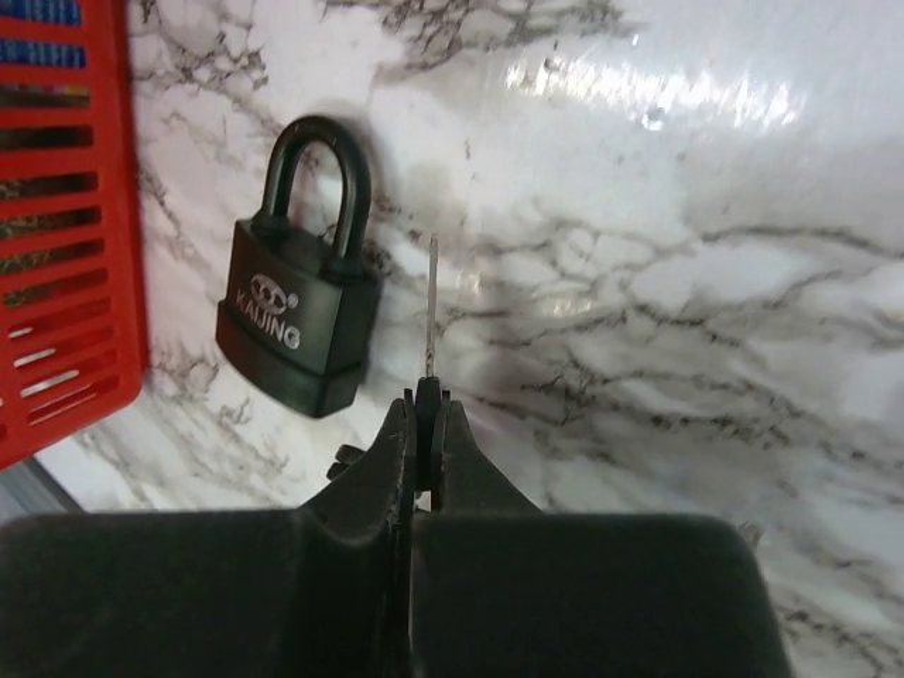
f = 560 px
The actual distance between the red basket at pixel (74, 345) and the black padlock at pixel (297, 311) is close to 150 mm.
